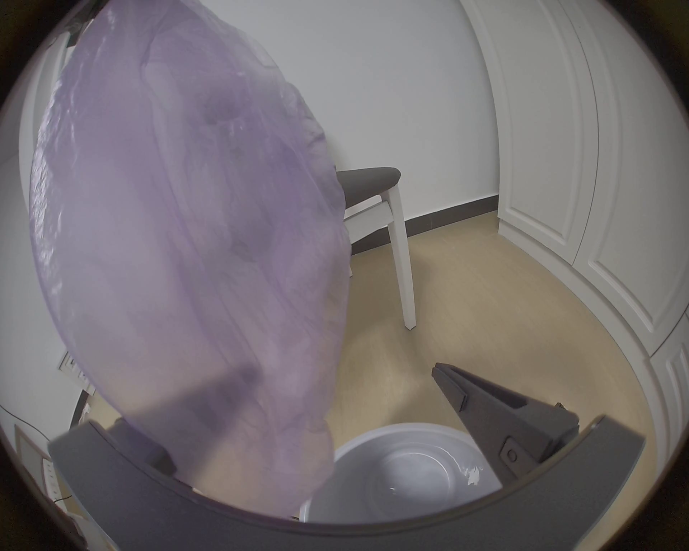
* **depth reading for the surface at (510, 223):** 59.6 centimetres
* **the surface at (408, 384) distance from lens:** 40.7 centimetres
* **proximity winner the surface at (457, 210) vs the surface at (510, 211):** the surface at (510, 211)
